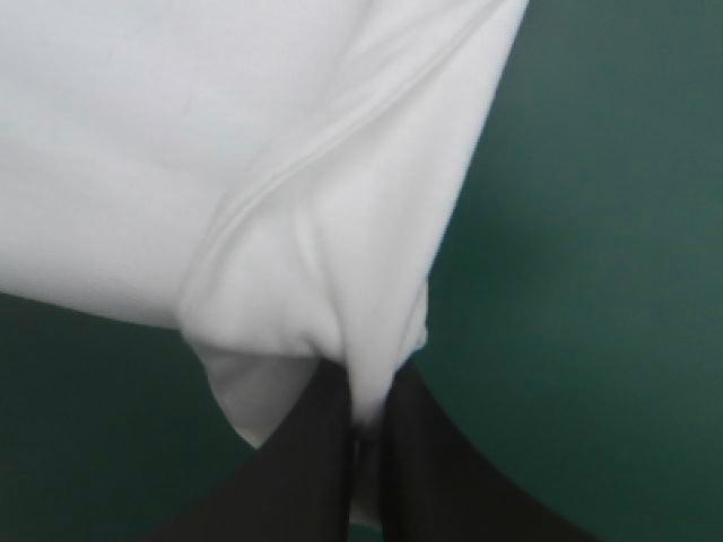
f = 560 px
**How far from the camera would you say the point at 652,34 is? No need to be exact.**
186 mm, roughly.

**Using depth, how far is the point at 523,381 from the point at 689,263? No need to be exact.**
71 mm or so.

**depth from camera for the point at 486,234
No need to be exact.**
Depth: 204 mm.

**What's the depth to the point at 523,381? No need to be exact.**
Somewhere near 212 mm.

